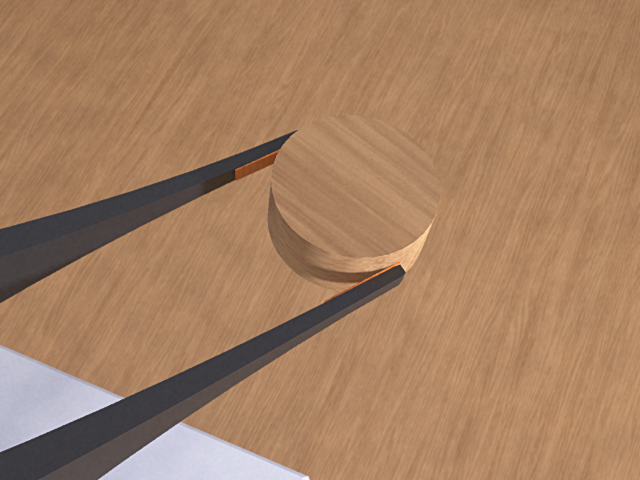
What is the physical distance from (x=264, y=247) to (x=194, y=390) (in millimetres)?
1185

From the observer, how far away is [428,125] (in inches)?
58.93

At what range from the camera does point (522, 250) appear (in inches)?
53.93

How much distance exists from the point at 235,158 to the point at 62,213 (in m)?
0.051

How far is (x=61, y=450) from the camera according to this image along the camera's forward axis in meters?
0.209

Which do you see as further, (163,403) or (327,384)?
(327,384)

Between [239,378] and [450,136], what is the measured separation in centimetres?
128.3

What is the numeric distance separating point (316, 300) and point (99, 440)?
3.759ft

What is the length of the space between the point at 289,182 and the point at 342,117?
0.028 meters

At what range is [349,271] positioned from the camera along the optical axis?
0.823 ft

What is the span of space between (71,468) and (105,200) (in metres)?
0.074

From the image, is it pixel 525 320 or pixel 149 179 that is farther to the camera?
pixel 149 179

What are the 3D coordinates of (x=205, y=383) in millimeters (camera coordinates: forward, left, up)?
(227, 28, -35)

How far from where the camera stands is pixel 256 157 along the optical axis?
26.6cm

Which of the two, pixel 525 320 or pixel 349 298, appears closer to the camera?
pixel 349 298

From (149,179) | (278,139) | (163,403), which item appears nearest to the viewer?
(163,403)

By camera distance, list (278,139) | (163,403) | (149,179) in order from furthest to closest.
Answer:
(149,179) → (278,139) → (163,403)

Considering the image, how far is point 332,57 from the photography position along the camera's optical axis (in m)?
1.585

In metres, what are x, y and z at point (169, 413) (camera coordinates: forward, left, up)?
(0.224, 0.037, -0.042)

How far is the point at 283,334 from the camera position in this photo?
0.780ft

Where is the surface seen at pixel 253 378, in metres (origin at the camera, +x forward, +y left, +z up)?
(1.304, 0.094, -0.196)

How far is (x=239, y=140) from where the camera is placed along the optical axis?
1513 millimetres

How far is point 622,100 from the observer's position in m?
1.490
